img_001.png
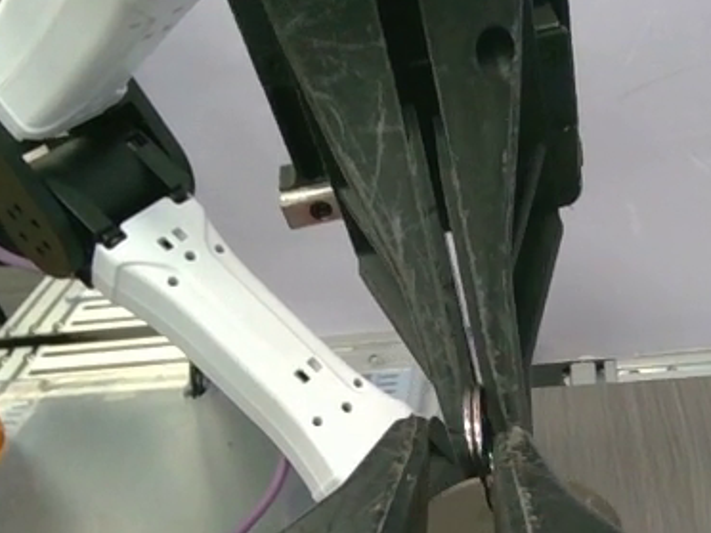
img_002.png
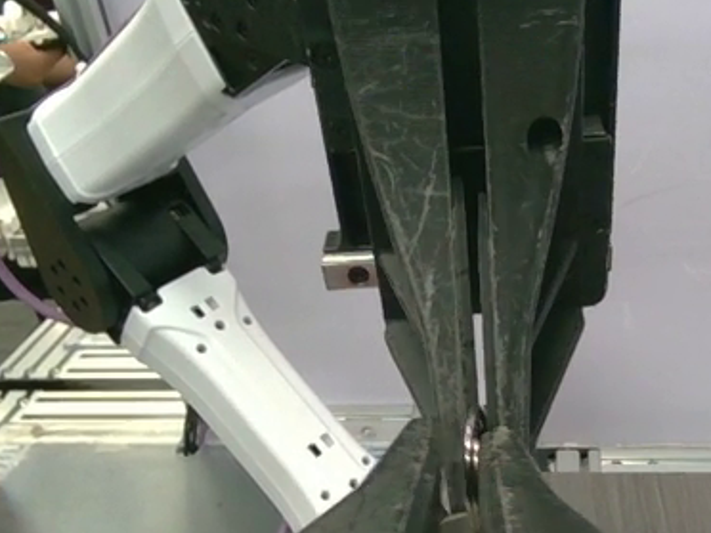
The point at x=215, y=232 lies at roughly 51.3 centimeters from the camera.
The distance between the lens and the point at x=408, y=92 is 17.1 centimeters.
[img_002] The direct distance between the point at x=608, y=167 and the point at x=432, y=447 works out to 9.8 centimeters.
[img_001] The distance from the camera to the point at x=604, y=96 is 63.3 centimeters.
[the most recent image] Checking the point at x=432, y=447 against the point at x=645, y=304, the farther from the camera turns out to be the point at x=645, y=304.
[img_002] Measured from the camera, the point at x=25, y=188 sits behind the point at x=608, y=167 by 26.9 centimeters.
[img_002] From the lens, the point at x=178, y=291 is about 49.0 centimeters away.
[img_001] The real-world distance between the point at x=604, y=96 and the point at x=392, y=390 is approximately 30.4 centimeters.
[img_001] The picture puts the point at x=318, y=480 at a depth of 44.9 centimeters.
